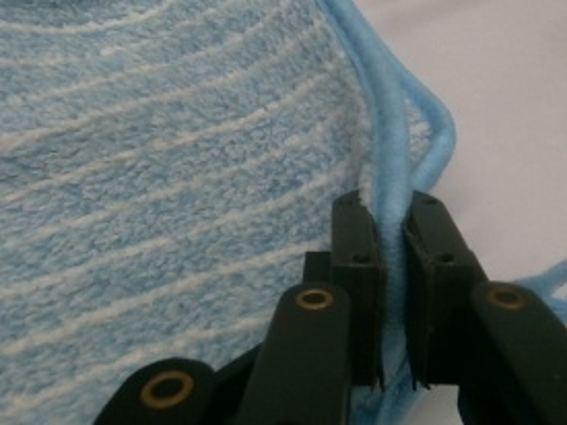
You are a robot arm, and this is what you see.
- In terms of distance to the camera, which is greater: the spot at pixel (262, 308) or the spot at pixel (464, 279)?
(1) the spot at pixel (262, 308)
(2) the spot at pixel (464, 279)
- 1
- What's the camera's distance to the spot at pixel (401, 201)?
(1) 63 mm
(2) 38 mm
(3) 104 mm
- 3
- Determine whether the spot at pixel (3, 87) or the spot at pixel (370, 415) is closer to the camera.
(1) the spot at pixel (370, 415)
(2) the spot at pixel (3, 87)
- 1
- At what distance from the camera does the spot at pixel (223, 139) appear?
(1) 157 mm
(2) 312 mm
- 1
